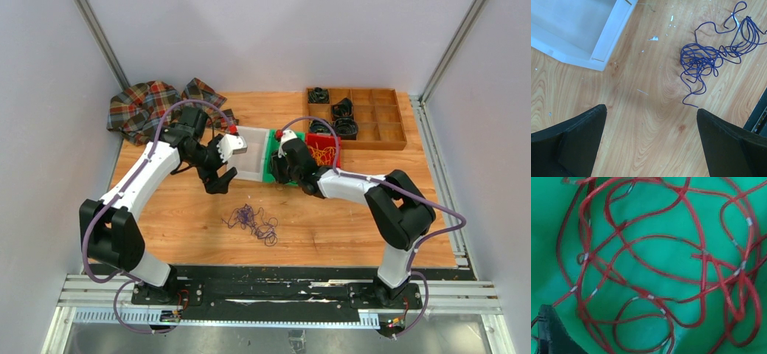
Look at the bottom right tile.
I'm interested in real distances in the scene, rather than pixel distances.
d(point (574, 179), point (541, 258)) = 4.4 centimetres
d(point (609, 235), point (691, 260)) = 4.1 centimetres
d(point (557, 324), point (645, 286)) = 8.2 centimetres
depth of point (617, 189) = 19.6 centimetres
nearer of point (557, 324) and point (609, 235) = point (557, 324)
